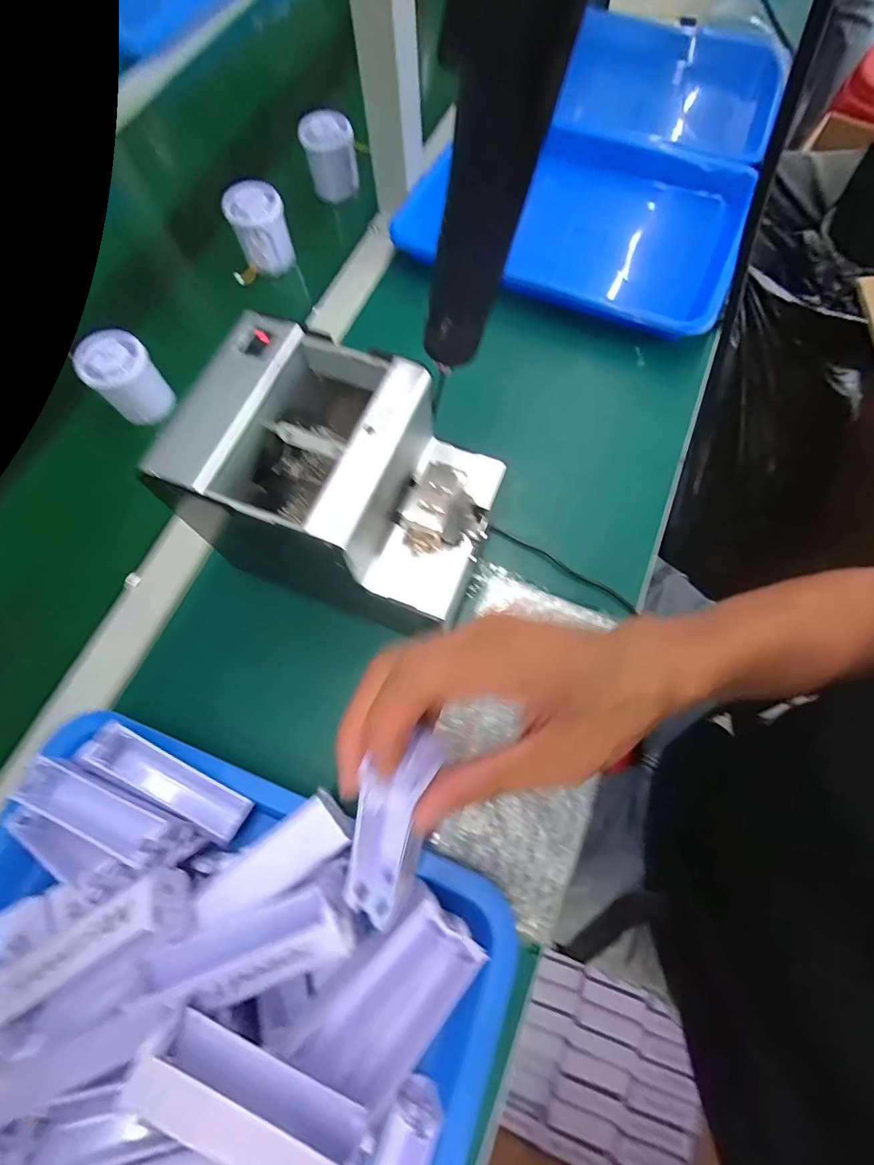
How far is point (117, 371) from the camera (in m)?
0.406
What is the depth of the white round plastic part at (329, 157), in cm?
53.4
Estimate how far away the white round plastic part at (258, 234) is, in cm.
49.6
